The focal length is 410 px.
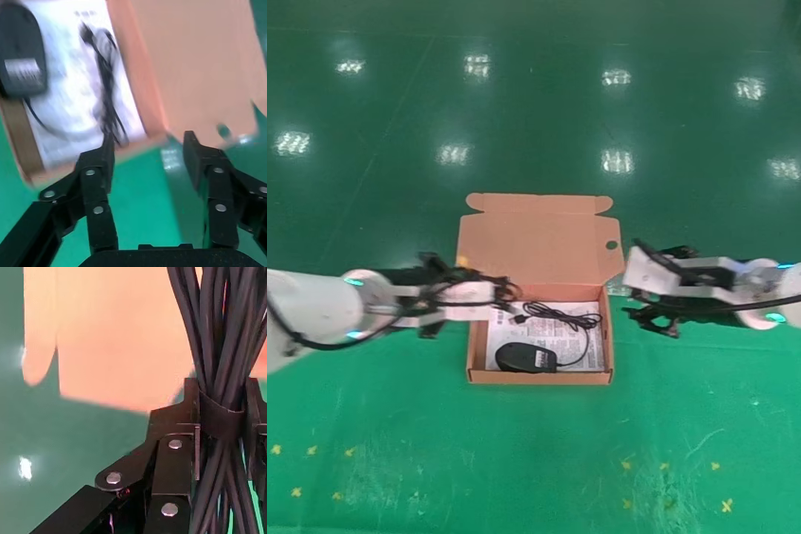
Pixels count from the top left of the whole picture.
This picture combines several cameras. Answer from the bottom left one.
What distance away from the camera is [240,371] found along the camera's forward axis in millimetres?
143

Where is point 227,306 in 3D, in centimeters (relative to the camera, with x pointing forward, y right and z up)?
(14.0, 3.3, 3.3)

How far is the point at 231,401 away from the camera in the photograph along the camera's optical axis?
147 millimetres

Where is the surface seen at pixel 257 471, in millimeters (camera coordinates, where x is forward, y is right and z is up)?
(130, 40, -23)

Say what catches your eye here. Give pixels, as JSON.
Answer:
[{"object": "bundled black data cable", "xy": [225, 305]}]

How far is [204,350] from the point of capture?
146mm

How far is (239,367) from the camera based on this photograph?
142 millimetres

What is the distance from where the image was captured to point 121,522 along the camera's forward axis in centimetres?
10.8

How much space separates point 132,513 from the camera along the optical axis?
112mm

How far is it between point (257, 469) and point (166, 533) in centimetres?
5.4

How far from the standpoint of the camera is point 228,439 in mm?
149

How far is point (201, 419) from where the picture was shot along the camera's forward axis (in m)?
0.151

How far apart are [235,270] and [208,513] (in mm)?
88
